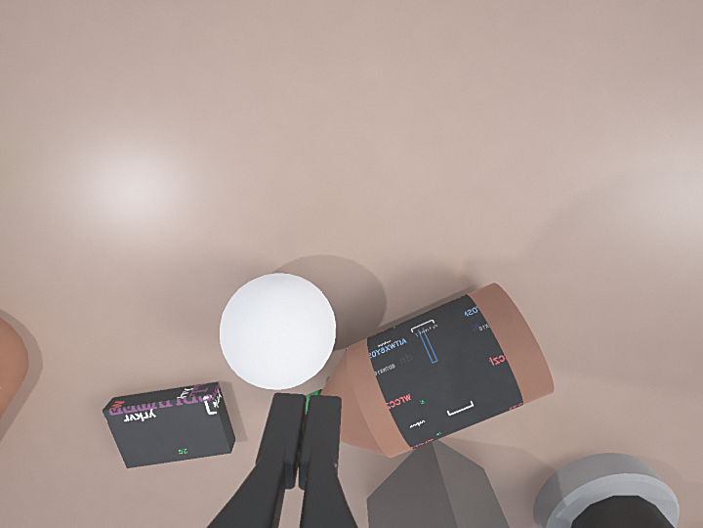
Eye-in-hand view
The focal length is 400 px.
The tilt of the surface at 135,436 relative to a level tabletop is 0 degrees.
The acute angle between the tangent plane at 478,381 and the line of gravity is 75 degrees.
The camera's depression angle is 71 degrees.
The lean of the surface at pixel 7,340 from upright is 0 degrees.
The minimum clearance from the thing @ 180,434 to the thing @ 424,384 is 5.1 cm.
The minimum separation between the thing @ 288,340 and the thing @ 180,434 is 3.9 cm.
